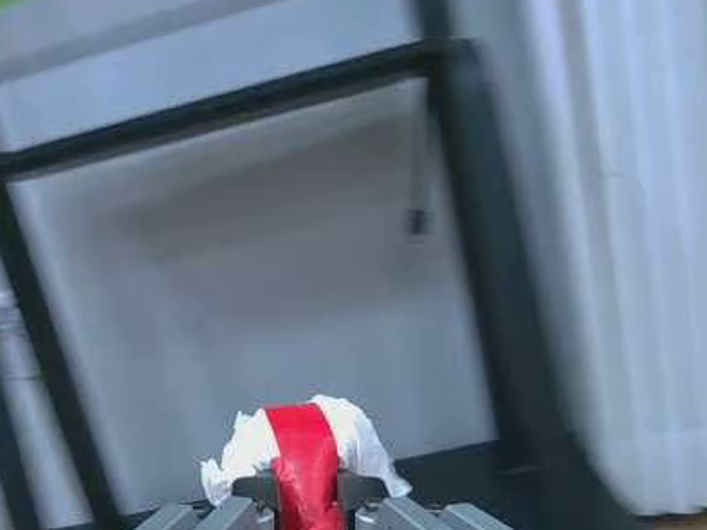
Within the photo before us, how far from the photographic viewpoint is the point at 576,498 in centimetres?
66.7

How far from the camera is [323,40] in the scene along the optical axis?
879 millimetres

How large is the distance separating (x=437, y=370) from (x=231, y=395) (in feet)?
0.935

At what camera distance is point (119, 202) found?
0.906 metres

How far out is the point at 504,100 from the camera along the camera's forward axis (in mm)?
887

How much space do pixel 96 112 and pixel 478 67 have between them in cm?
49.3

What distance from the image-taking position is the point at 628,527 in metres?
0.727

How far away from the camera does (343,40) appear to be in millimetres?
879

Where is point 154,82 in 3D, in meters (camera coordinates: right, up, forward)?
(-0.251, 0.229, 0.881)

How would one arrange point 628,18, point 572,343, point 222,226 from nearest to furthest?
1. point 628,18
2. point 572,343
3. point 222,226

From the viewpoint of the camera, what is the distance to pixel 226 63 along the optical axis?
0.879m

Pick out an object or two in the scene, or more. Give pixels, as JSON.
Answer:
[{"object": "wrapper", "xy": [303, 455]}]

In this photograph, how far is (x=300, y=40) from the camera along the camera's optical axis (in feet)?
2.879

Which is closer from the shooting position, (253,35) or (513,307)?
(513,307)

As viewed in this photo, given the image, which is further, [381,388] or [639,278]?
[381,388]

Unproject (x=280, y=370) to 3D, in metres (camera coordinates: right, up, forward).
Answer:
(-0.102, -0.146, 0.960)

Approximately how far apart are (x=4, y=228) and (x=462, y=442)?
0.656m

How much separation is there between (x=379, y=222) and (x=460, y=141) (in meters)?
0.275
